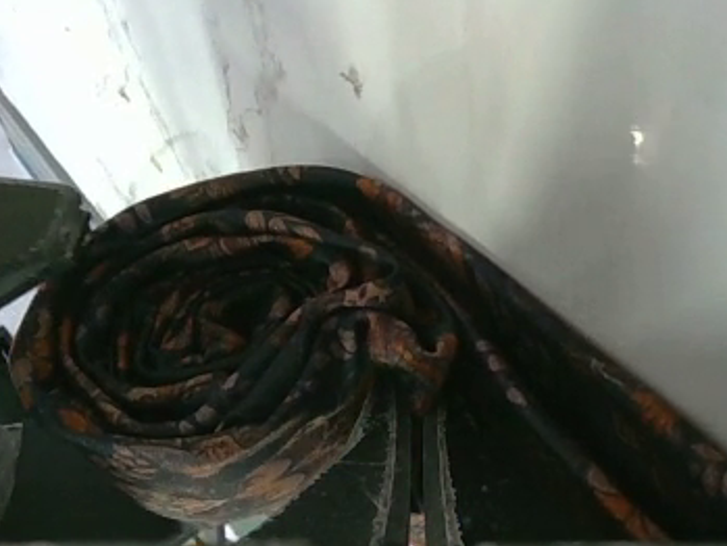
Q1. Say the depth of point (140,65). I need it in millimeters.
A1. About 231 mm

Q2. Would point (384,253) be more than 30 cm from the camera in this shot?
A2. No

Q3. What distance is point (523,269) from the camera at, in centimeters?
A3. About 11.1 cm

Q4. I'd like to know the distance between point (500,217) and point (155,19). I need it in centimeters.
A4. About 12.3 cm

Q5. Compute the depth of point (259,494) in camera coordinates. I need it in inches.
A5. About 5.5 in

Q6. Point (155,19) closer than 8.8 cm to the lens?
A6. No

